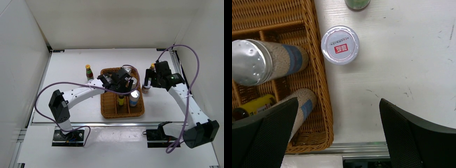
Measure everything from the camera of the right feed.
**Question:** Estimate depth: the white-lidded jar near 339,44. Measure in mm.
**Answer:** approx. 214mm

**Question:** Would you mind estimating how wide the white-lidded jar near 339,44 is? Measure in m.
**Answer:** approx. 0.060m

